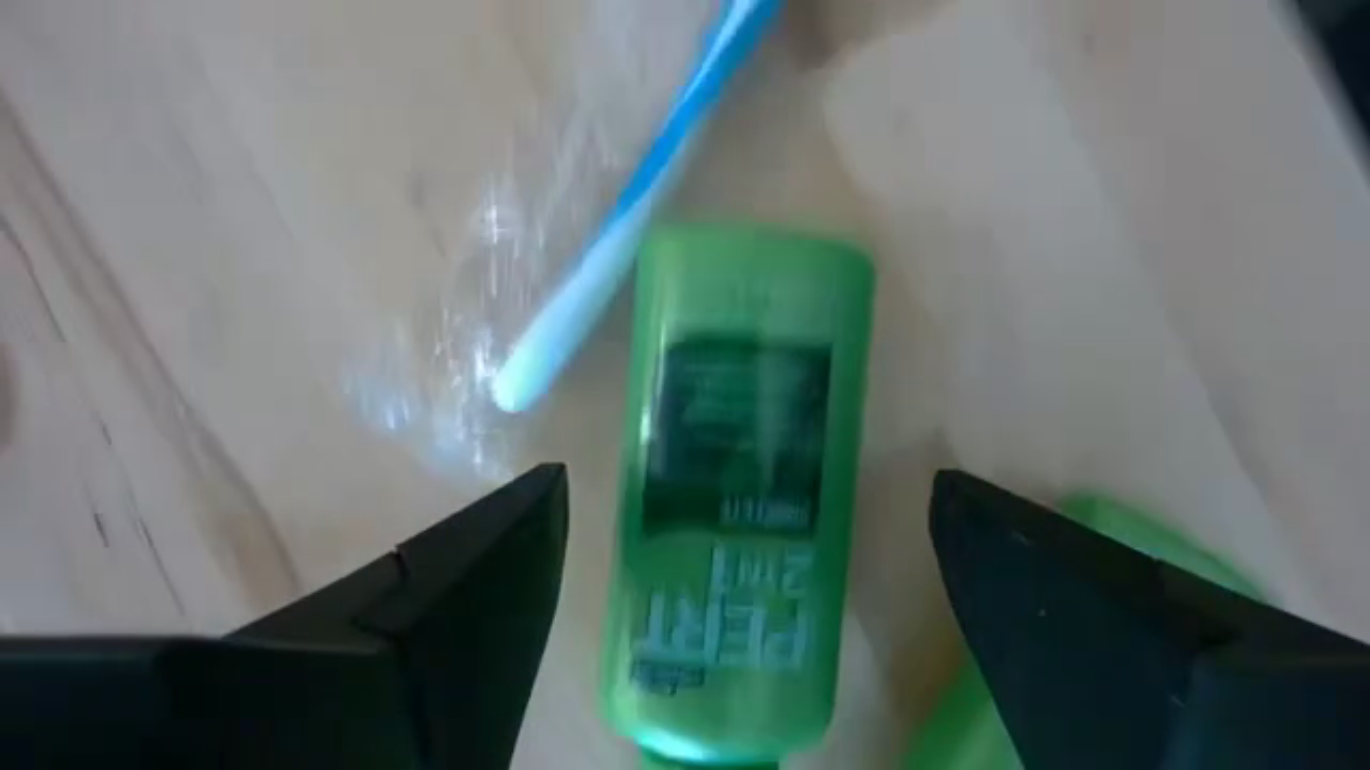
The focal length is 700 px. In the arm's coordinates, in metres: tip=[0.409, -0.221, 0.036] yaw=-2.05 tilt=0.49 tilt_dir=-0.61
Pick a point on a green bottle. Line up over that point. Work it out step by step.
Green bottle: at (737, 514)
Spot straight below the gripper: (754, 512)
Error right in the picture ≈ -0.005 m
Error up in the picture ≈ 0.001 m
Picture right, in the arm's axes = (cos(yaw), sin(yaw)) = (cos(-2.05), sin(-2.05)) = (-0.461, -0.887)
Picture up, in the arm's axes = (-sin(yaw), cos(yaw)) = (0.887, -0.461)
Move = error right × picture right + error up × picture up = -0.005 × (-0.461, -0.887) + 0.001 × (0.887, -0.461) = (0.003, 0.004) m
New position = tip + move = (0.409, -0.221) + (0.003, 0.004) = (0.412, -0.217) m
Length of the move = √(0.003² + 0.004²) = 0.005 m
Lined up to begin with (within 0.02 m)? 0.005 < 0.02, so yes
